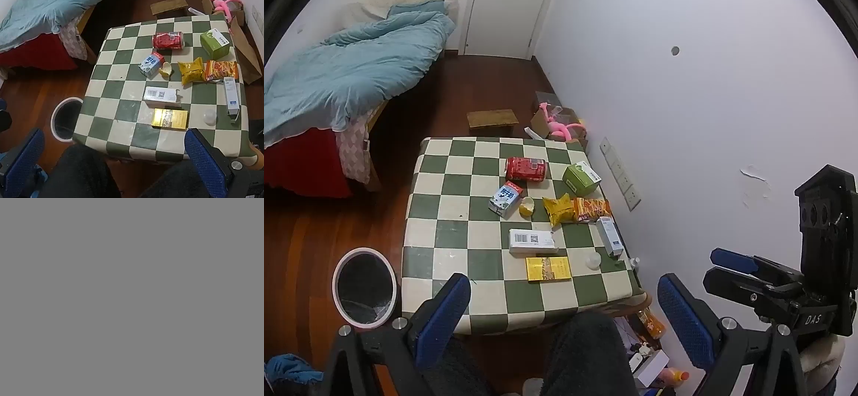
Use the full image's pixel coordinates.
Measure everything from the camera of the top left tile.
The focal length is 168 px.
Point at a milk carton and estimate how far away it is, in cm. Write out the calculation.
Location: (151, 62)
Edges: (143, 74), (162, 55)
Span in the image = sqrt((162 - 143)^2 + (74 - 55)^2) = 27 px
Physical span ≈ 9.1 cm
Depth = focal length * physical span / span in the image = 168 * 9.1 / 27 = 56.6 cm
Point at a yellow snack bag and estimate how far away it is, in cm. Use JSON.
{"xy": [191, 71], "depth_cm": 46.0}
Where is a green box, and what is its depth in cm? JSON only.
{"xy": [214, 43], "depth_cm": 45.0}
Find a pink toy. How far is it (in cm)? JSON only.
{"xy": [224, 3], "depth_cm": 86.6}
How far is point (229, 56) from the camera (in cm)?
46.4
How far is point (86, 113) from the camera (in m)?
0.592
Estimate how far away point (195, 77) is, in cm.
46.4
